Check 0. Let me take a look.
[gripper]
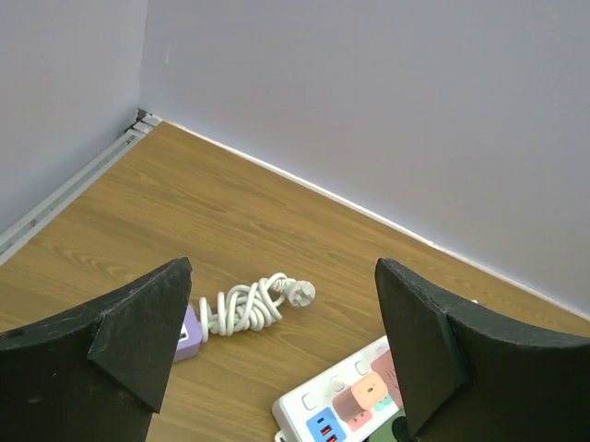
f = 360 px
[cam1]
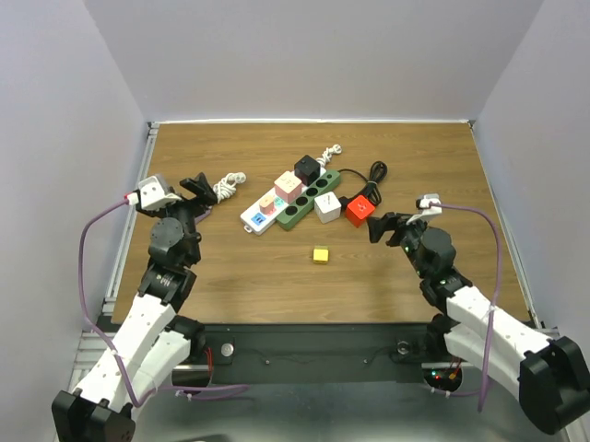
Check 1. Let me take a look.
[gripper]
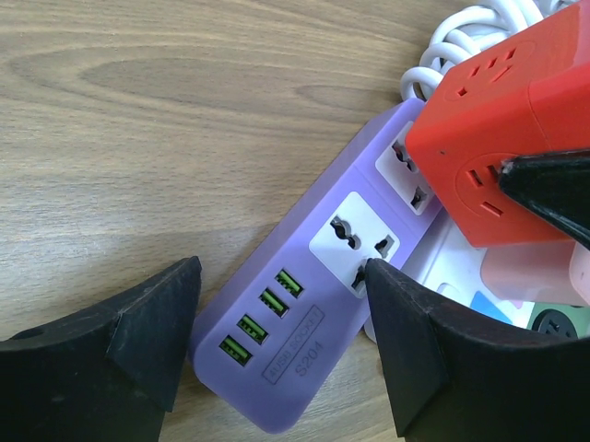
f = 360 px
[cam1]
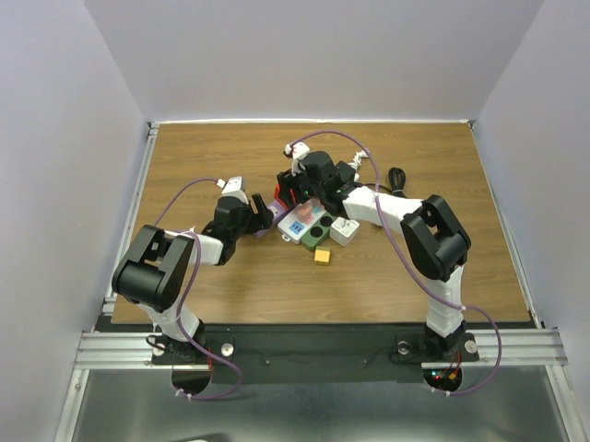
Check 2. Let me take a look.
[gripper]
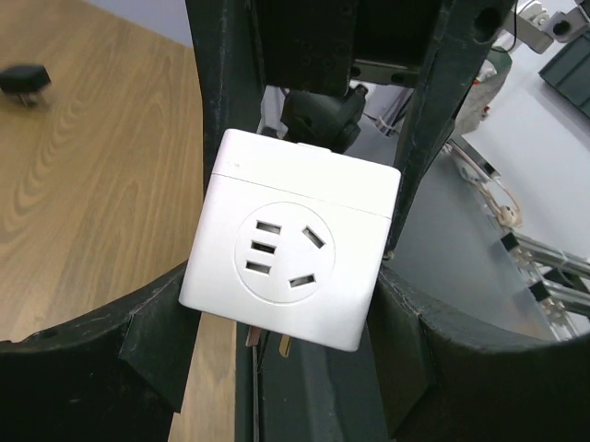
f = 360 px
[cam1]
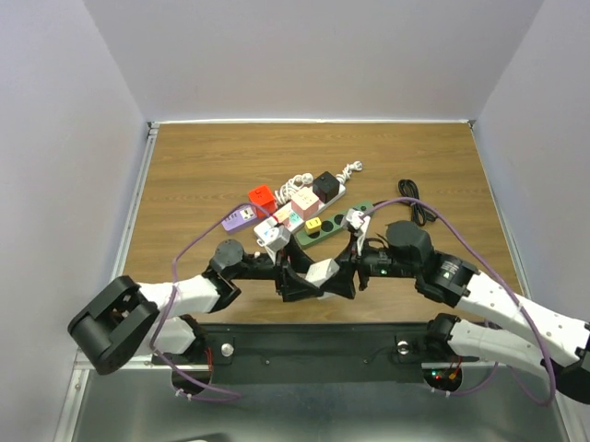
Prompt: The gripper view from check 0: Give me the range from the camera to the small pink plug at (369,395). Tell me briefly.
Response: 0.360 metres or so.

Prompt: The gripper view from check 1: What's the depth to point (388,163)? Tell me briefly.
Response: Maybe 0.157 metres.

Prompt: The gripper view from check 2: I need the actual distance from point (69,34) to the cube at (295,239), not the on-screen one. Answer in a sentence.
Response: The distance is about 0.534 metres.

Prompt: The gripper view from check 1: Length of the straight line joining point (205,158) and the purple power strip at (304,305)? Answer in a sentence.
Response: They're about 0.077 metres apart.

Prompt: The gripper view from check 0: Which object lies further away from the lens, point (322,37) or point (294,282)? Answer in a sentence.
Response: Point (322,37) is farther.

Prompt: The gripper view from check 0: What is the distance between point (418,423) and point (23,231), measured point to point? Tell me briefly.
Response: 0.476 metres or so.

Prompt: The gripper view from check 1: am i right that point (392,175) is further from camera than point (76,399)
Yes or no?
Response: Yes.

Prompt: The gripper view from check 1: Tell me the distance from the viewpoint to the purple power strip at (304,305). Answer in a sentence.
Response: It's roughly 0.139 metres from the lens.

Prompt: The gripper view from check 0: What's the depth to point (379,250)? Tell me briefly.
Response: 0.635 metres.

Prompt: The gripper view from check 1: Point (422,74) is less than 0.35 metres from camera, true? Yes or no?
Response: Yes.

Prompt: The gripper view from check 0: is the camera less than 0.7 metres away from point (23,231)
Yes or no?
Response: Yes.

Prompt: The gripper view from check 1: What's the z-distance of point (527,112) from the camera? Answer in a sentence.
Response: I'd estimate 0.098 metres.

